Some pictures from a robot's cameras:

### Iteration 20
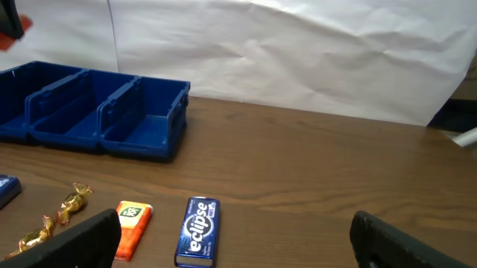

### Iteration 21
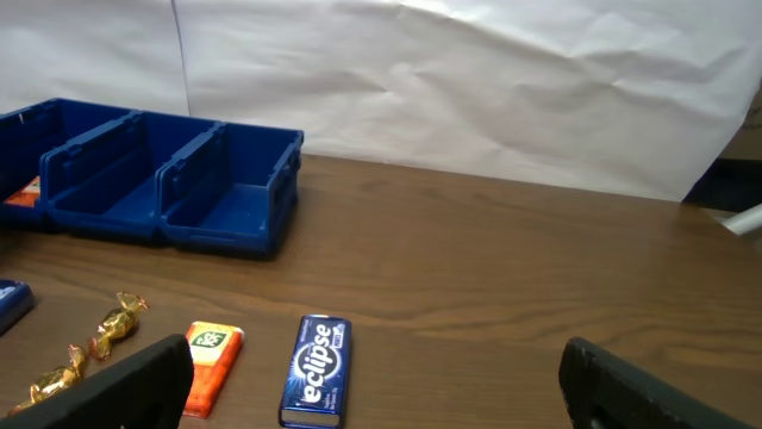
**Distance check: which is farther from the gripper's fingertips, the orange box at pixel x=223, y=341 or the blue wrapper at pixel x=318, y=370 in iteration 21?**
The orange box.

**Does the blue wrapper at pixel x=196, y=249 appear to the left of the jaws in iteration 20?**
Yes.

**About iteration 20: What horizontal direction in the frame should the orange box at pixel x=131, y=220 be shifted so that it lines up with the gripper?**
Right.

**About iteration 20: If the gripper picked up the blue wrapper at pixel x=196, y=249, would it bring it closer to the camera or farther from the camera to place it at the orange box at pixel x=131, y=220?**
Closer.

